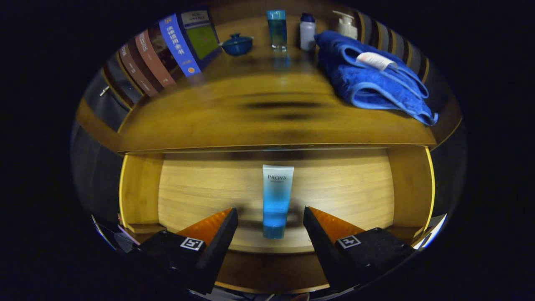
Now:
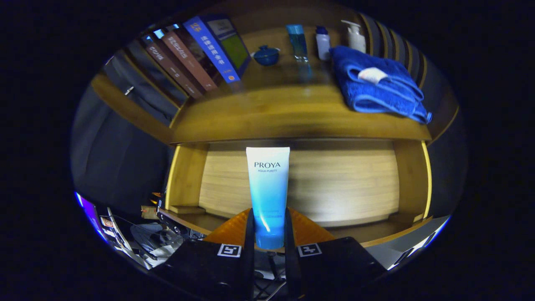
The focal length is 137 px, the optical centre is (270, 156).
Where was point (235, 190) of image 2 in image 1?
[194, 211]
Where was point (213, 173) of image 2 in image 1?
[169, 187]
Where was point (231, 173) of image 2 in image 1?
[189, 188]
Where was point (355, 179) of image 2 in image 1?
[344, 195]
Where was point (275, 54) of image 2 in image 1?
[247, 42]
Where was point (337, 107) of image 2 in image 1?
[327, 102]
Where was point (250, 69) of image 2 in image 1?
[218, 61]
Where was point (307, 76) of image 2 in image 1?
[284, 68]
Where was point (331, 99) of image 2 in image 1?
[317, 93]
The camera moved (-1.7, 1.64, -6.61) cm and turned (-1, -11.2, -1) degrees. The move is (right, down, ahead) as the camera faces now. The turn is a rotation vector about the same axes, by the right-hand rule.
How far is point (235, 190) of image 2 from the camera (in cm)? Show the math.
Match in image 1: (194, 211)
Lens distortion: too large to triangulate
Depth ≈ 27.7 cm
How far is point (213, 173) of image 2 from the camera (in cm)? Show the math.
Match in image 1: (169, 187)
Lens distortion: too large to triangulate
Depth ≈ 30.6 cm
